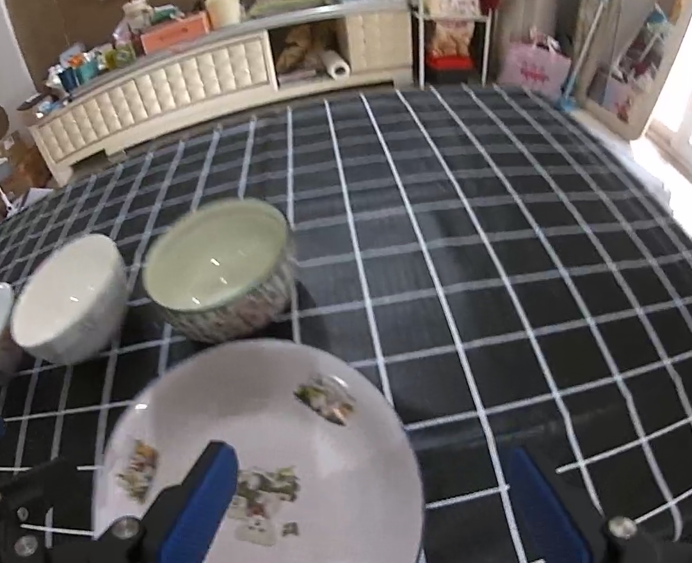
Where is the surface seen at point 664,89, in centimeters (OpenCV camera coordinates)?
(122.9, -84.5, 103.6)

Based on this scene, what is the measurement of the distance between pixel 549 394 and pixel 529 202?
18.9 centimetres

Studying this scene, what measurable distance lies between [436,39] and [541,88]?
1.601 ft

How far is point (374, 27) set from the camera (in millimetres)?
1373

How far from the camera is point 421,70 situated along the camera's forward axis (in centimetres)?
149.0

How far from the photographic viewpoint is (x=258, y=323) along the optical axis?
0.230 metres

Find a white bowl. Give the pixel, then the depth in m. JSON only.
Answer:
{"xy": [69, 297], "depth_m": 0.280}

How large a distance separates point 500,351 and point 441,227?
0.120m

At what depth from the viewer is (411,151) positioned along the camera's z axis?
0.393m

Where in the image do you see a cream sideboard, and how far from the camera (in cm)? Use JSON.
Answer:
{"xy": [217, 72], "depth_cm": 138.0}

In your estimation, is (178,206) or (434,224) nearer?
(434,224)

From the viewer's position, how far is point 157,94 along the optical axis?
1.370 m

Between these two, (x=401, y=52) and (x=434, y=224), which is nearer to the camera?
(x=434, y=224)

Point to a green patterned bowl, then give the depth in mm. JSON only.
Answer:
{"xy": [220, 268], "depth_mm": 284}

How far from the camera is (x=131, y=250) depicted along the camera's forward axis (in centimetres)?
34.5

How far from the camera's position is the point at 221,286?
0.926 feet

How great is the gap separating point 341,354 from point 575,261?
0.198 metres

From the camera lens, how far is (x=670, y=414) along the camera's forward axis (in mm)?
179

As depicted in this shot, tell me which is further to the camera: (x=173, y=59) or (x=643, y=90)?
(x=643, y=90)

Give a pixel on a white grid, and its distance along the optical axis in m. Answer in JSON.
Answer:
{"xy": [499, 264], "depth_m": 0.277}

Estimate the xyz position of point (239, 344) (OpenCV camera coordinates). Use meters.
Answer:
(-0.060, 0.034, 0.212)
